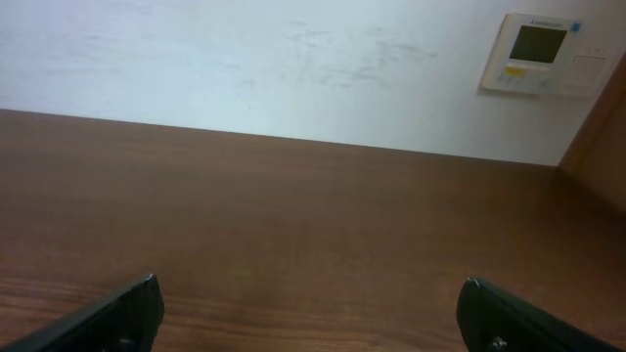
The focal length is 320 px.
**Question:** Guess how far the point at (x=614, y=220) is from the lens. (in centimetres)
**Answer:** 49.7

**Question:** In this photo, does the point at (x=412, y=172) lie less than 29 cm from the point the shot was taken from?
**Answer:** nope

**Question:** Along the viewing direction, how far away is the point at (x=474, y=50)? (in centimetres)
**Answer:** 54.9

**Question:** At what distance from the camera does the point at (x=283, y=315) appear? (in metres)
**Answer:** 0.280

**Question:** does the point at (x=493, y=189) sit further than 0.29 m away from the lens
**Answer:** yep

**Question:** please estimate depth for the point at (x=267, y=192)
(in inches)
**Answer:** 17.7

